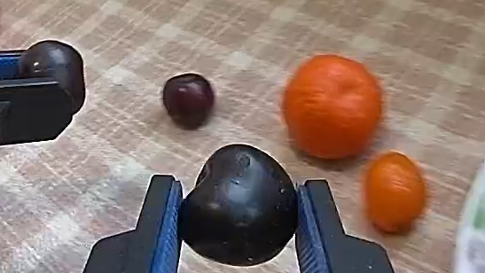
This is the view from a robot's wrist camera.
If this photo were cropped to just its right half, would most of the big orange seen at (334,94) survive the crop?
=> yes
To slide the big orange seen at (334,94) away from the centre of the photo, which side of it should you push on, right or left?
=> left
